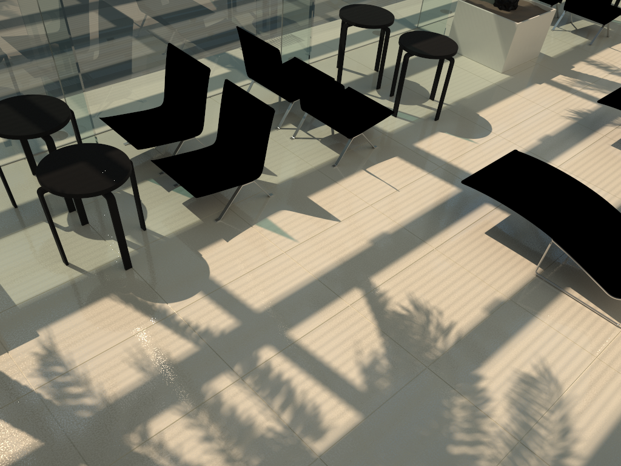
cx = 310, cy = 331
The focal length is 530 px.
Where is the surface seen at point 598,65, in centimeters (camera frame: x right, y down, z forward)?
(432, -399, 792)

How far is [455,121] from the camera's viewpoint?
6.49 m

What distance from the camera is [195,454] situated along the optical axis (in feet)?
11.1

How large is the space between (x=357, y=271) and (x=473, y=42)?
502 cm

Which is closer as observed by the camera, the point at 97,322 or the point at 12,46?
the point at 97,322

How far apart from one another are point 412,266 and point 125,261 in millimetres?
2458

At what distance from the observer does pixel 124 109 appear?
573 cm

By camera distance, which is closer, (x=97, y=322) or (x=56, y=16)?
(x=97, y=322)

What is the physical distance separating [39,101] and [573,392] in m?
4.99

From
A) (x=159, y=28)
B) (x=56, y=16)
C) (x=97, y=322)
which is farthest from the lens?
(x=159, y=28)

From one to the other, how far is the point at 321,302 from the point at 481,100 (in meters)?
4.33

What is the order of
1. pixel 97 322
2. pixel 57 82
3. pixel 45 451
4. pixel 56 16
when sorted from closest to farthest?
pixel 45 451, pixel 97 322, pixel 56 16, pixel 57 82

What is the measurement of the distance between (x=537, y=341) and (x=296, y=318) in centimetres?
194

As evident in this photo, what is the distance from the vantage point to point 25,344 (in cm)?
385

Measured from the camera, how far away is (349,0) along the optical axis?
7.02 m

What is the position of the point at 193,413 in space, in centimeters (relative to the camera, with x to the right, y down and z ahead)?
(-80, 56, 359)

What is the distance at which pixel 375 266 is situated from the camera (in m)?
4.68

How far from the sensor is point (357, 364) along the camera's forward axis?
397 centimetres

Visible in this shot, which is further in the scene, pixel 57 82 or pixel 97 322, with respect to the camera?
pixel 57 82

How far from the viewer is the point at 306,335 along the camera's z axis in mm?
4109

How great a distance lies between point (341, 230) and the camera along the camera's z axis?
496 centimetres

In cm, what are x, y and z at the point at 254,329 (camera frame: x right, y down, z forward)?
(-44, -2, 411)

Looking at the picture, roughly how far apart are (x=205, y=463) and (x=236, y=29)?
5.12 m
